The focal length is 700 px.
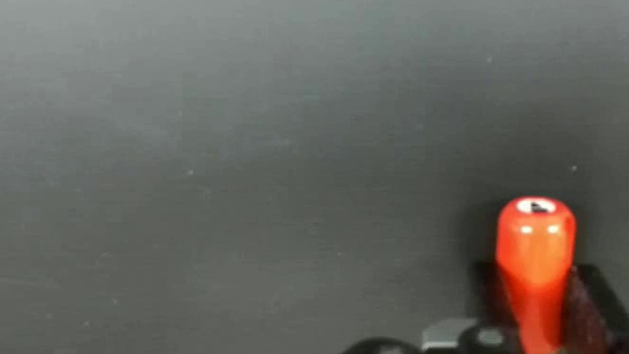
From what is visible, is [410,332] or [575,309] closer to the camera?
[575,309]

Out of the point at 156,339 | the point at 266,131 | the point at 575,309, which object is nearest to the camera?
the point at 575,309

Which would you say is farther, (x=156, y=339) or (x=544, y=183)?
(x=156, y=339)

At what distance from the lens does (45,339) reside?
7.78 inches

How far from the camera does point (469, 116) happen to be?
0.537 feet

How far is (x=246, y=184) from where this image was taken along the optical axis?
0.176 m

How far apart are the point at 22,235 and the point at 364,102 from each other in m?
0.094

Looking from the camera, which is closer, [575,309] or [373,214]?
[575,309]

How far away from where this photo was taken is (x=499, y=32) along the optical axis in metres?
0.157

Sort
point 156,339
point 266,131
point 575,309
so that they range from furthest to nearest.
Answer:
point 156,339 > point 266,131 > point 575,309

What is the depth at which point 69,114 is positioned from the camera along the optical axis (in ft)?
0.578

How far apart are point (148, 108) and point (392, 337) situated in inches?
3.33

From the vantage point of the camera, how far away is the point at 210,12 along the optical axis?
0.538ft

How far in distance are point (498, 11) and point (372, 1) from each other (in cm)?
2.8

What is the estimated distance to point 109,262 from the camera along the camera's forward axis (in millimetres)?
188

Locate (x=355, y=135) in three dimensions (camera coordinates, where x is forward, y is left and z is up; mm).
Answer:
(169, -10, 10)

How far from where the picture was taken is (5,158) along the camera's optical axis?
0.182 meters

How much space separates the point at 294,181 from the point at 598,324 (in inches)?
3.14

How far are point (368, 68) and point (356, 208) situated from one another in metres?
0.035

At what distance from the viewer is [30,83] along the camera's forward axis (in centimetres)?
17.5

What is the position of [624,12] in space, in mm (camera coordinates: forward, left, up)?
(152, -69, 37)

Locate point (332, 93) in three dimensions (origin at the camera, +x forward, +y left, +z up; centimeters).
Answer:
(16.6, -0.5, 1.9)

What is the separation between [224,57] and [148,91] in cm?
2.0
